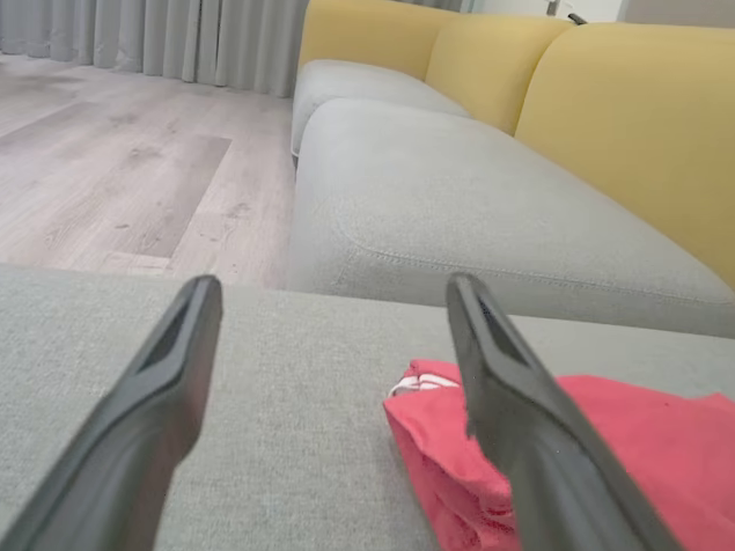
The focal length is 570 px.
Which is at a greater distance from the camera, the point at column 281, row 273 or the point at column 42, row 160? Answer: Seen from the camera, of the point at column 281, row 273 and the point at column 42, row 160 the further one is the point at column 42, row 160.
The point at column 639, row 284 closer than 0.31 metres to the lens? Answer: No.
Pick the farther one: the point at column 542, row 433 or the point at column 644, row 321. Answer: Out of the point at column 542, row 433 and the point at column 644, row 321, the one further from the camera is the point at column 644, row 321.
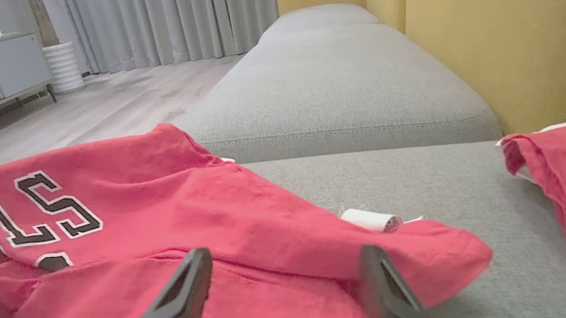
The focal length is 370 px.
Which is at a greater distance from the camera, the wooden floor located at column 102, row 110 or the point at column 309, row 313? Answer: Seen from the camera, of the wooden floor located at column 102, row 110 and the point at column 309, row 313 the further one is the wooden floor located at column 102, row 110.
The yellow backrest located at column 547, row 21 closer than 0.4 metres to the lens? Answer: No.
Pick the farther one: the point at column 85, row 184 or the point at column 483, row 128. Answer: Out of the point at column 85, row 184 and the point at column 483, row 128, the one further from the camera is the point at column 483, row 128.
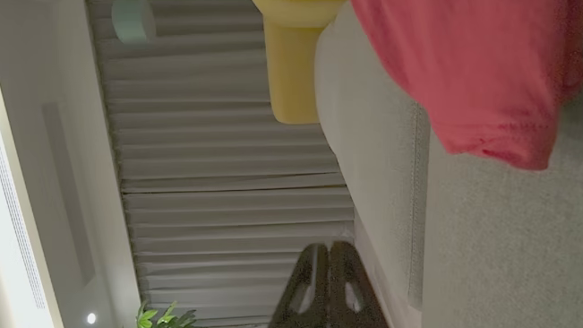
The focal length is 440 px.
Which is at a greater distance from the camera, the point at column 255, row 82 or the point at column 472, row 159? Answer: Seen from the camera, of the point at column 255, row 82 and the point at column 472, row 159 the further one is the point at column 255, row 82.
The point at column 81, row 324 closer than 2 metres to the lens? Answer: No.
